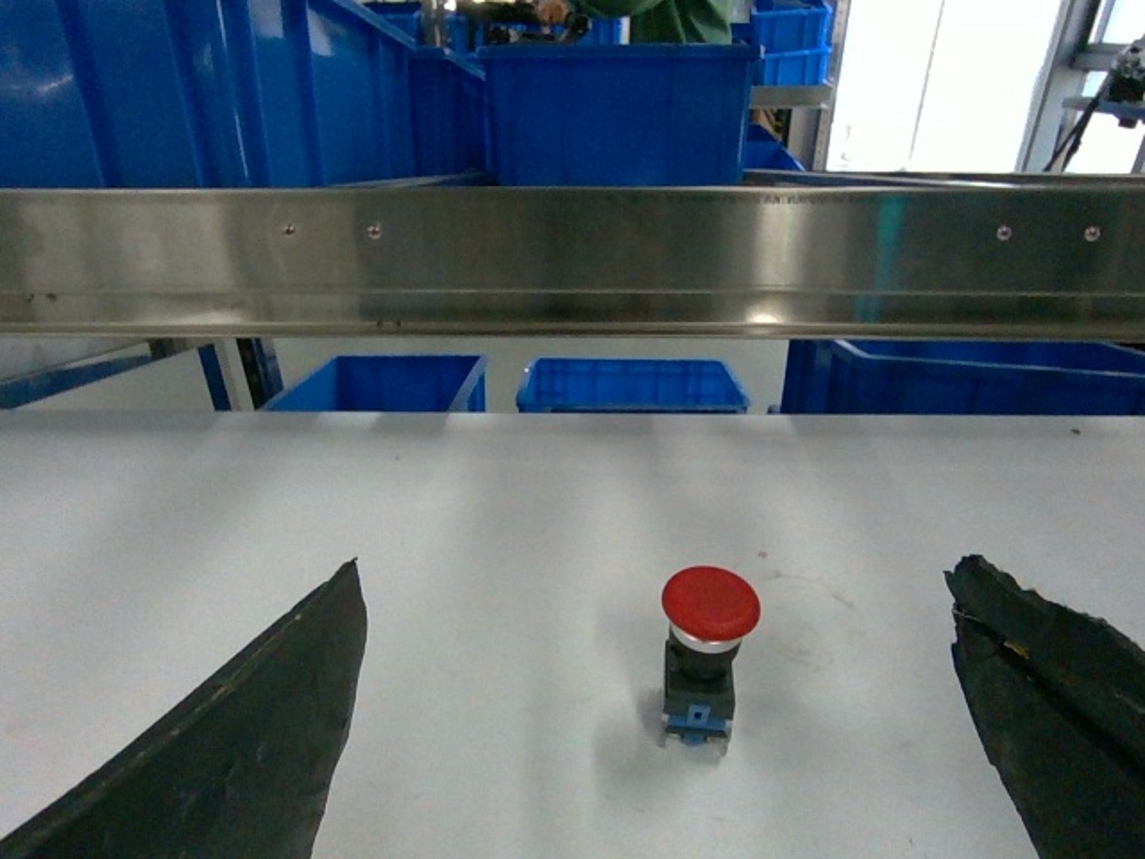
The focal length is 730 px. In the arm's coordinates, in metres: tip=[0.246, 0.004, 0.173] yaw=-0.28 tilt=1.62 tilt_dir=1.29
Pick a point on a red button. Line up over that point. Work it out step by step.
Red button: at (711, 654)
Where the gripper would land: below the image
Gap right in the image ~ 0.041 m
Gap up in the image ~ 0.133 m
Image right, in the arm's axes = (cos(yaw), sin(yaw)) = (cos(-0.28), sin(-0.28)) = (0.961, -0.276)
Image up, in the arm's axes = (-sin(yaw), cos(yaw)) = (0.276, 0.961)
Move = gap right * image right + gap up * image up = 0.041 * (0.961, -0.276) + 0.133 * (0.276, 0.961) = (0.076, 0.116) m
New position = tip + move = (0.246, 0.004) + (0.076, 0.116) = (0.322, 0.120) m
Length of the move = sqrt(0.076**2 + 0.116**2) = 0.139 m
Lined up before the move (within 0.02 m)? 0.139 >= 0.02, so no
